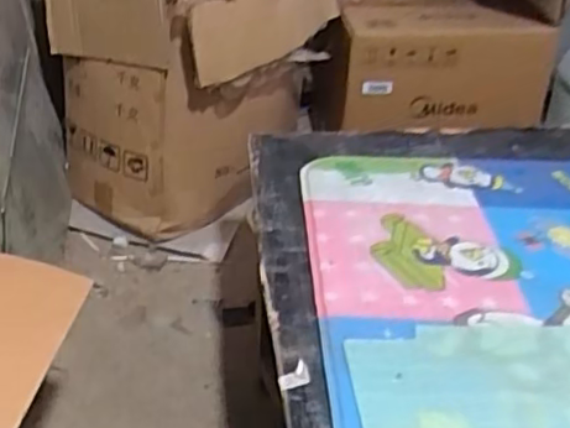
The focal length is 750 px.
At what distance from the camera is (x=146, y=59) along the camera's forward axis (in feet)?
3.960

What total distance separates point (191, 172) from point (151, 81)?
161mm

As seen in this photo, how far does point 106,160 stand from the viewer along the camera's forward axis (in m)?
1.275

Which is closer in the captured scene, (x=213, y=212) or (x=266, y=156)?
(x=266, y=156)

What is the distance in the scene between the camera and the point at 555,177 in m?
1.013

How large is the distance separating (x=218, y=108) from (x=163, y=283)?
1.020 feet

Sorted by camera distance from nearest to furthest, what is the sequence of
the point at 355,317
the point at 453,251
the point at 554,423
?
the point at 554,423, the point at 355,317, the point at 453,251

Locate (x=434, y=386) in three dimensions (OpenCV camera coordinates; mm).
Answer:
(129, 151, 706)

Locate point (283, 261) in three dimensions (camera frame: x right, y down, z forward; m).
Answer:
(-0.004, 0.052, 0.851)

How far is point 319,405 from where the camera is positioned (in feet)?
2.273

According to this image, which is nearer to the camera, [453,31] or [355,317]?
[355,317]

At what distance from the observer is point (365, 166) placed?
3.367 feet

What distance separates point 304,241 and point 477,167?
291 mm

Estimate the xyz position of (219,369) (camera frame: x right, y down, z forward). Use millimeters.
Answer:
(-96, 218, 1082)

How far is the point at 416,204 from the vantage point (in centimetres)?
94.2

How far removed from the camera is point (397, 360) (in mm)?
728

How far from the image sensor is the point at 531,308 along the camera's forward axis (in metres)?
0.804

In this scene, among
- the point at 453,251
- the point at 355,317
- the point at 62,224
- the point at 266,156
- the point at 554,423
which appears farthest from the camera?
the point at 62,224

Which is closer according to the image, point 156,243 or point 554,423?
point 554,423

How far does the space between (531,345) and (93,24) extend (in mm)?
840

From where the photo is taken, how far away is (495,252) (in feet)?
2.863

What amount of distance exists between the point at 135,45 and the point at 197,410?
58.5 centimetres

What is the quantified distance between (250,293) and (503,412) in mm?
580
